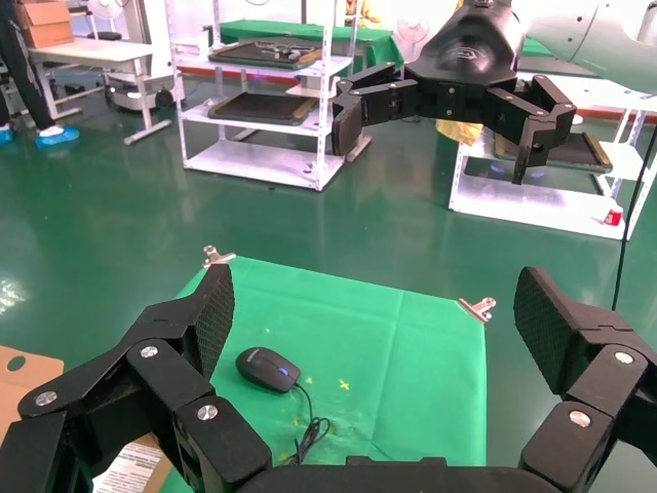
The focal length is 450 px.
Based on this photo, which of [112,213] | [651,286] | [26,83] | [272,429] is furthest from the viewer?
[26,83]

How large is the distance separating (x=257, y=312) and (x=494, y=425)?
0.91m

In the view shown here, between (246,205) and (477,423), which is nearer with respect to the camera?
(477,423)

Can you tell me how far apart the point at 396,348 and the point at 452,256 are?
135.6 cm

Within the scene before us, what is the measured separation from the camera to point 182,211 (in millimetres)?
2322

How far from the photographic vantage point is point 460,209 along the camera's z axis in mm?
2332

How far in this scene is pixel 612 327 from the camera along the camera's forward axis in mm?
115

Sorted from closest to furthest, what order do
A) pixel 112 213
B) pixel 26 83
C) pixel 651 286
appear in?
pixel 651 286, pixel 112 213, pixel 26 83

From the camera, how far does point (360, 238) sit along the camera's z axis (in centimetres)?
213.3

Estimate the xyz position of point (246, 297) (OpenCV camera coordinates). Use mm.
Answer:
(-154, 97, 860)

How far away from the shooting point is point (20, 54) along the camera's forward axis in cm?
274.9

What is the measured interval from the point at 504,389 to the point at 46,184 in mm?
2530

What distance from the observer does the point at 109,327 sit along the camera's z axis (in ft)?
5.36

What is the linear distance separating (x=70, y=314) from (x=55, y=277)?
0.874 ft

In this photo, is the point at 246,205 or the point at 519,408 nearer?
the point at 519,408

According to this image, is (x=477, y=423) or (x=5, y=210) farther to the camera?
(x=5, y=210)

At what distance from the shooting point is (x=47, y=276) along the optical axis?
1.86 meters

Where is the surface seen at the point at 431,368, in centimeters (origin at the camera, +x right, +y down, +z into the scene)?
(17.0, 19.9, 72.1)

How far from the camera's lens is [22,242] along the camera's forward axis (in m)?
2.06

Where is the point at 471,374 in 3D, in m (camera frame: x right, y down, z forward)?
(0.233, 0.208, 0.712)

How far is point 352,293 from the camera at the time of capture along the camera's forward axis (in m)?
0.87

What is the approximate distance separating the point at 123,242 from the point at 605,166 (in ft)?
7.09

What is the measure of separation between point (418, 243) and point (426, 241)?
4.5 cm
